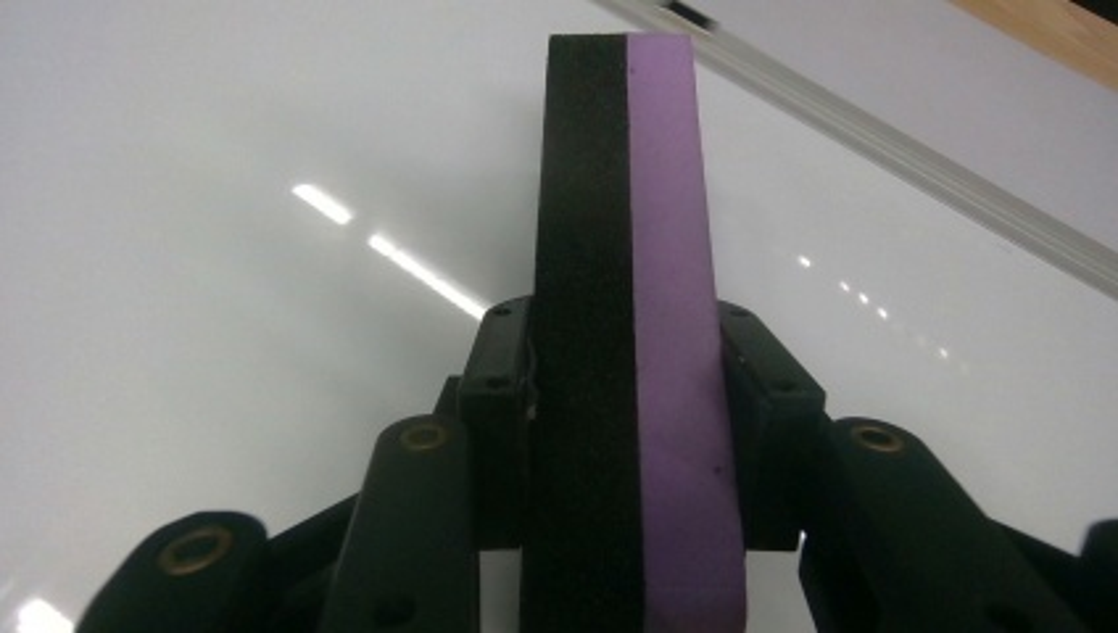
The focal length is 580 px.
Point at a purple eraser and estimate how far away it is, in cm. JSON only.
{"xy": [689, 489], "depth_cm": 6.7}
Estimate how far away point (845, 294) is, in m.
0.156
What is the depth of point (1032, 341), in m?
0.160
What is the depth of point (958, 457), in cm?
14.1
